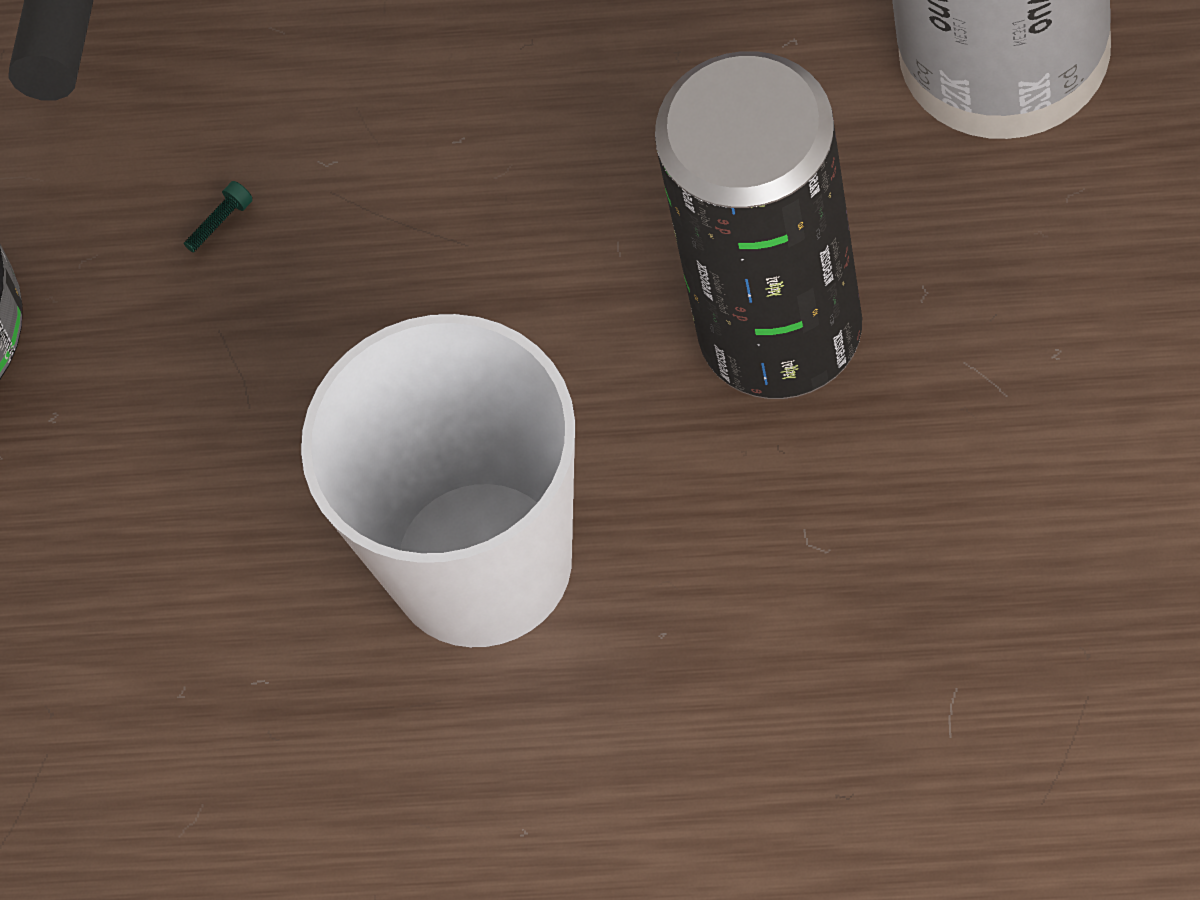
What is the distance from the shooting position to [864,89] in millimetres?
1493

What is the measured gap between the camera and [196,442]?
1.465 meters

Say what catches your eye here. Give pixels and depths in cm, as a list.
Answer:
- can (761, 222): 133.9 cm
- bolt (222, 211): 149.4 cm

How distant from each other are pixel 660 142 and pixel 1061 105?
0.605 feet

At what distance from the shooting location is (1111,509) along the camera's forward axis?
4.644 feet

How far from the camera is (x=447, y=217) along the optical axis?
1.490 metres

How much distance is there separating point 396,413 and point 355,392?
2.5cm

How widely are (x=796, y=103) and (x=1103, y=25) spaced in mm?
161

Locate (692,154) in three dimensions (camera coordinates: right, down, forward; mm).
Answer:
(27, -87, 1335)

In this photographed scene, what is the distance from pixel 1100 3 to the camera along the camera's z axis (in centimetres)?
144.2

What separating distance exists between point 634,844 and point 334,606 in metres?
0.127

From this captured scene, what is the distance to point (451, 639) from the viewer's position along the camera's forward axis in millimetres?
1416

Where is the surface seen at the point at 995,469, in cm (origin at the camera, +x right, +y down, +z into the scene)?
(12.4, 0.6, 142.6)

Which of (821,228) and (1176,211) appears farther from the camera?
(1176,211)

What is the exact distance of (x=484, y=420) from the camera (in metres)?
1.410

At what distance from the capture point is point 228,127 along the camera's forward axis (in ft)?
4.973
